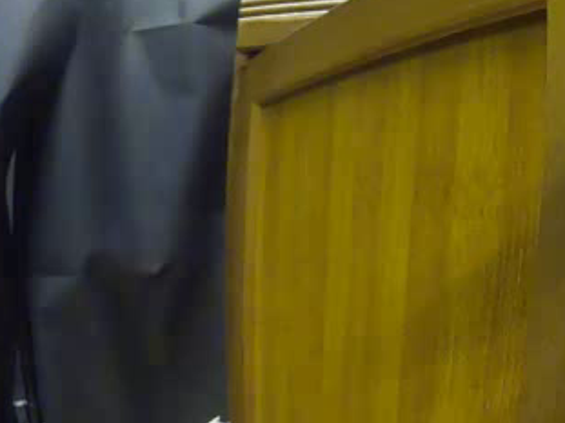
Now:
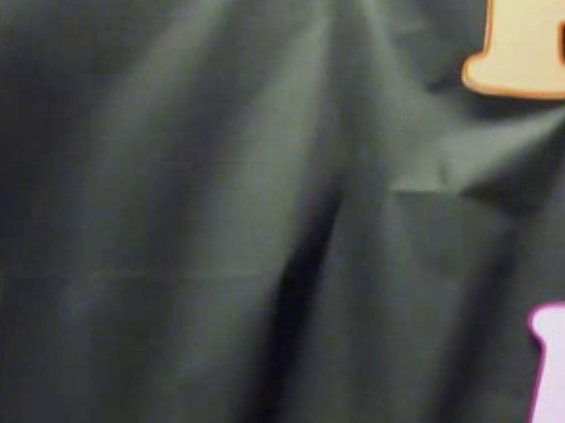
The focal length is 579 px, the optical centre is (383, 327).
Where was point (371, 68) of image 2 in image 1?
out of view
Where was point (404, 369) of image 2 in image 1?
[143, 196]
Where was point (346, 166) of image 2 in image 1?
[82, 11]
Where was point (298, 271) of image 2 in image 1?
[31, 110]
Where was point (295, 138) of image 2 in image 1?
out of view
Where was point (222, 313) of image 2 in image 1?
out of view
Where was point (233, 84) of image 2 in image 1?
out of view
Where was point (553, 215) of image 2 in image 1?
hidden
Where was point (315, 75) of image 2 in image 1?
out of view
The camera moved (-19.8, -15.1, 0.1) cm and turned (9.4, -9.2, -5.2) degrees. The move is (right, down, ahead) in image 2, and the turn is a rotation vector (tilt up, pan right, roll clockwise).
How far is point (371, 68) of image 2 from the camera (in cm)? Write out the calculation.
Match in image 1: out of view, so can't triangulate
Estimated depth ≈ 71.3 cm
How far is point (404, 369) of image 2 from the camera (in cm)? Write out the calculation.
Match in image 1: (143, 196)
Lens distortion: too large to triangulate
Estimated depth ≈ 71.5 cm
